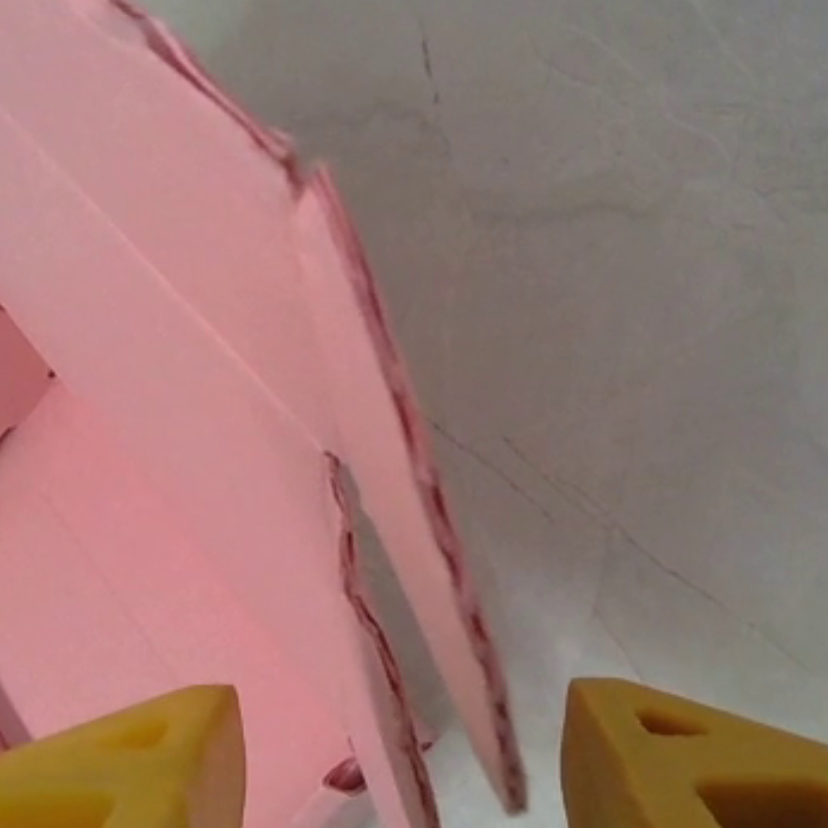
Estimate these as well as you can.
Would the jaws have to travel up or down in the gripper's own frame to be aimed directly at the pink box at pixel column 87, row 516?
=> down
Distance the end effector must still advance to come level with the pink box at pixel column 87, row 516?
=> ~6 in
